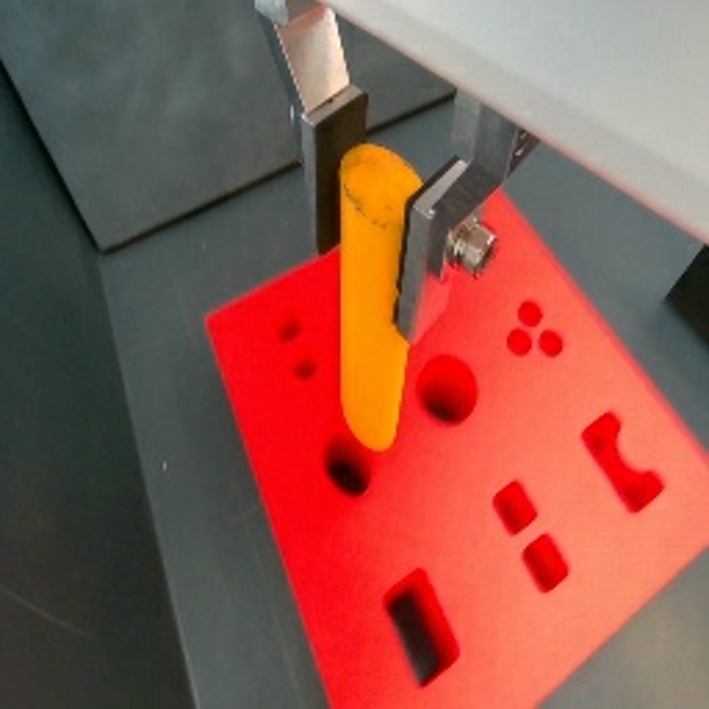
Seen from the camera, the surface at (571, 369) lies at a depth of 26.8 cm.
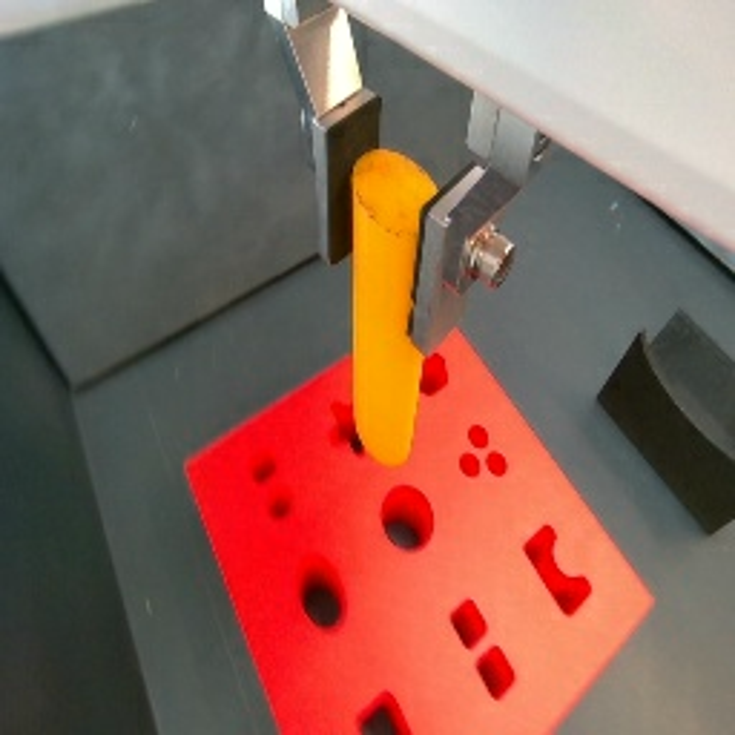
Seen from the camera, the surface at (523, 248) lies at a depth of 50.3 cm.
